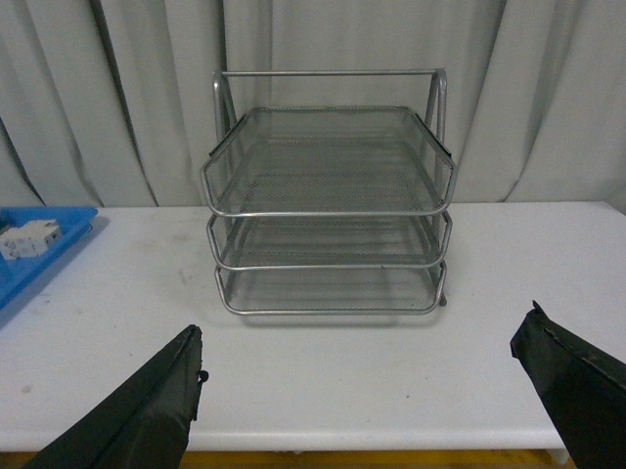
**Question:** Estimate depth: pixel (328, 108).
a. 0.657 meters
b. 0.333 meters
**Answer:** a

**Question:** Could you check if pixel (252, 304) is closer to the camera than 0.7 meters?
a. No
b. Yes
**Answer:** b

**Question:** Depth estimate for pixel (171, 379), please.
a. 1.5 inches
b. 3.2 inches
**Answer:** b

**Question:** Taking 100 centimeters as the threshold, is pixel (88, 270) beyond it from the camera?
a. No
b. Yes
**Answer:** a

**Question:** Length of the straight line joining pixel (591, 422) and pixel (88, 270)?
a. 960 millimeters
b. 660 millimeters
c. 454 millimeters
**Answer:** b

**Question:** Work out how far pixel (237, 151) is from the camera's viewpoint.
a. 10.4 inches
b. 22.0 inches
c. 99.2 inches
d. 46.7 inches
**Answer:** b

